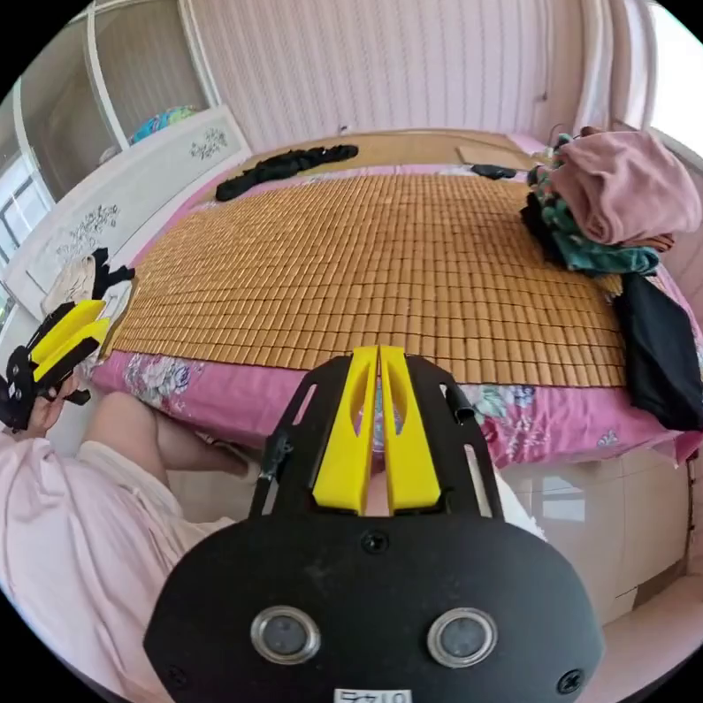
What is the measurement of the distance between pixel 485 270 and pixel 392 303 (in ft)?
0.68

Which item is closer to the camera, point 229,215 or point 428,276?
point 428,276

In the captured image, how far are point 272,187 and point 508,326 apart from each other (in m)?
1.07

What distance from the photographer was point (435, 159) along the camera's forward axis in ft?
2.71

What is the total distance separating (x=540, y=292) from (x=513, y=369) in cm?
19.2

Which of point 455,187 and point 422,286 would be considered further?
point 455,187

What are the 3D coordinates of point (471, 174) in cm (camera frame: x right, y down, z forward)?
(42.3, -64.1, 69.9)

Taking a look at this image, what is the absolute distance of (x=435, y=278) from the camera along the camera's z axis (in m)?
0.45

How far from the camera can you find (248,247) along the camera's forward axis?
66.1cm

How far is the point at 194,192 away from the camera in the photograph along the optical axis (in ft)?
3.96

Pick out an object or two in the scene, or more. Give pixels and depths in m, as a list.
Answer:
- bamboo mat (376, 269): 0.492 m
- long black garment (286, 162): 0.993 m

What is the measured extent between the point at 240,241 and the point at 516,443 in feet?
2.78

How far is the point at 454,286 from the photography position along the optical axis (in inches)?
16.83

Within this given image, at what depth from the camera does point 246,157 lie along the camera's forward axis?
149.6 centimetres

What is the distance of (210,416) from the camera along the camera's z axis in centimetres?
42.1

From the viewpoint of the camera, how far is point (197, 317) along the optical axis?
1.774 feet

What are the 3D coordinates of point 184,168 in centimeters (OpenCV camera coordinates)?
(-105.7, -110.2, 109.4)

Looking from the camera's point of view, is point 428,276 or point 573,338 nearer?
point 573,338
